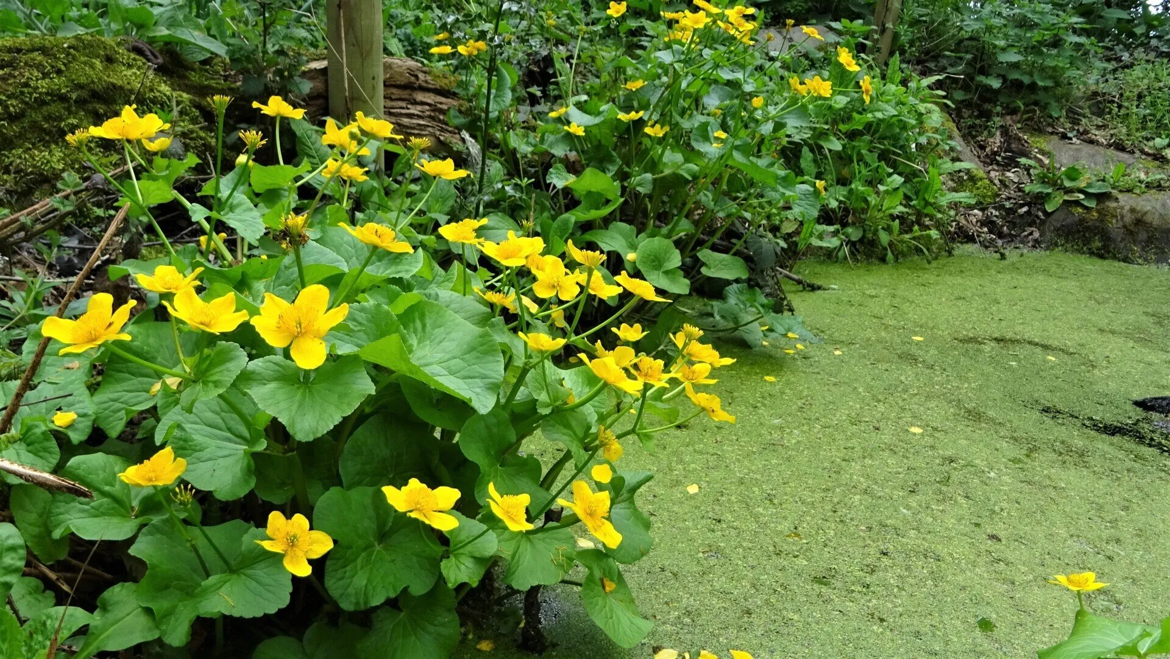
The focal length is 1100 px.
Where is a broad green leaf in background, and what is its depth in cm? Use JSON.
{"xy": [442, 353], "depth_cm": 57.7}
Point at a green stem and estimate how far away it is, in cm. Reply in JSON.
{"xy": [147, 363], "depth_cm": 50.8}
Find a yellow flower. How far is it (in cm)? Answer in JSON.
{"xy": [300, 324], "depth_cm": 50.4}
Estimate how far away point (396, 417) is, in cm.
61.5
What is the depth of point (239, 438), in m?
0.569
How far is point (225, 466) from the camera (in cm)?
55.2
